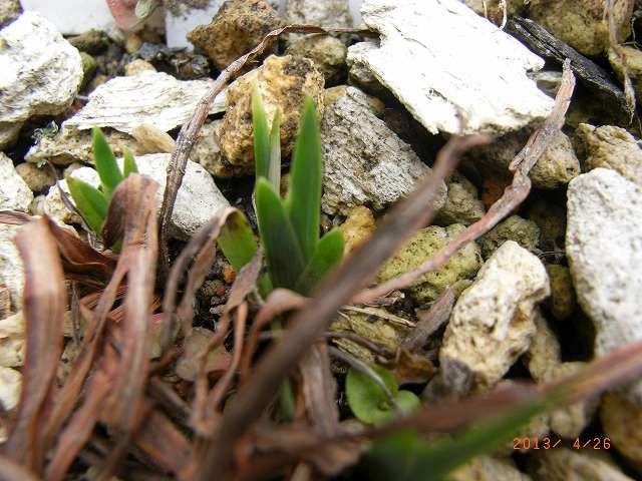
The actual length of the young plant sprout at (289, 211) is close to 3 cm.
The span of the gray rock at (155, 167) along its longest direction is 3 cm.
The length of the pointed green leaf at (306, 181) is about 2 cm.
